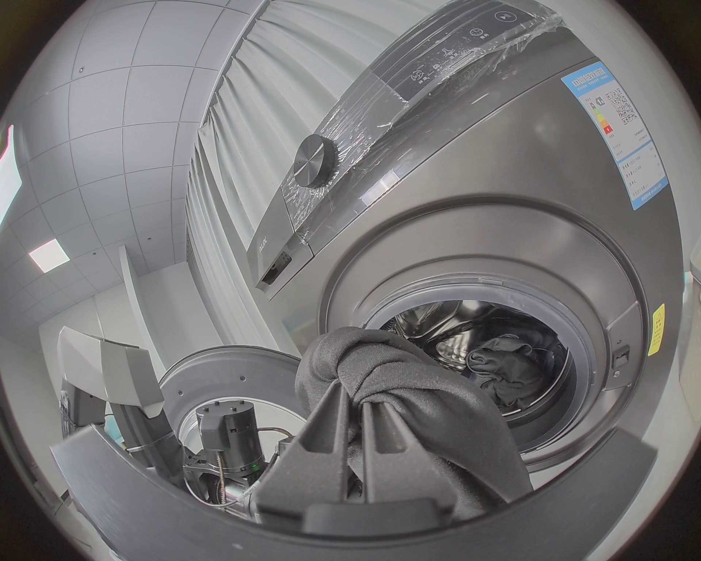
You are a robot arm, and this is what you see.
[request] How far back from the lens is the garment @ [423, 409] (cm)? Roughly is fine. Tell me briefly.
[reply] The garment @ [423, 409] sits 6 centimetres from the camera.
[request] Is the drum @ [438, 321] farther from the camera than point [323, 134], or is it the other way around? Tell me briefly.
[reply] Of the drum @ [438, 321] and point [323, 134], the one farther from the camera is the drum @ [438, 321].
[request] In this image, which is closer: point [436, 328] or point [198, 372]? Tell me briefly.
[reply] Of point [436, 328] and point [198, 372], the shallower in depth is point [198, 372].
[request] Which lies at the greater depth: point [261, 401] or point [423, 411]? Tell me briefly.
[reply] Of point [261, 401] and point [423, 411], the more remote from the camera is point [261, 401].
[request] Give me the range from the camera to point [269, 367]. Answer in cm. Roughly is fine. Tell me briefly.
[reply] The camera sees point [269, 367] at a depth of 28 centimetres.
[request] In this picture, how far from the camera is point [375, 180] (cm)? Roughly is fine. Tell me briefly.
[reply] The estimated depth of point [375, 180] from the camera is 16 centimetres.
[request] what is distance between the garment @ [423, 409] and the drum @ [438, 321]
Answer in cm. Roughly is fine. Tell me briefly.
[reply] The garment @ [423, 409] and the drum @ [438, 321] sit about 49 centimetres from each other.
